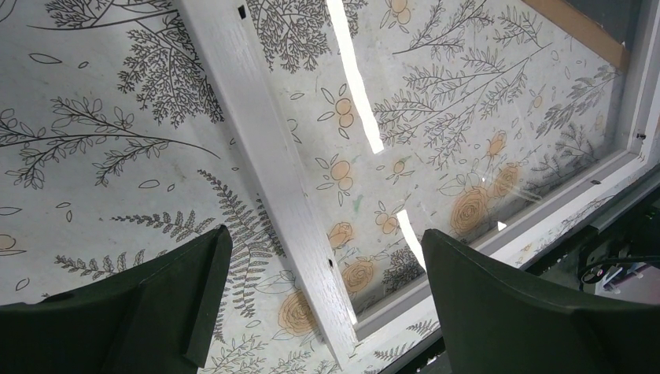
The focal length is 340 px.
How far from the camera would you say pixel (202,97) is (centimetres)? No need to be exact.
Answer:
approximately 15 cm
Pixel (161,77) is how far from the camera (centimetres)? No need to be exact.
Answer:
approximately 14 cm
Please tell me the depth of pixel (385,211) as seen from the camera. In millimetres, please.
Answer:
approximately 227 mm
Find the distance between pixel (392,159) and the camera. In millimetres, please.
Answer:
approximately 214 mm
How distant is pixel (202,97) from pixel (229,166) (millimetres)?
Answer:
approximately 35 mm
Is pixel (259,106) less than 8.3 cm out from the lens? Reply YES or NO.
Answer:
NO
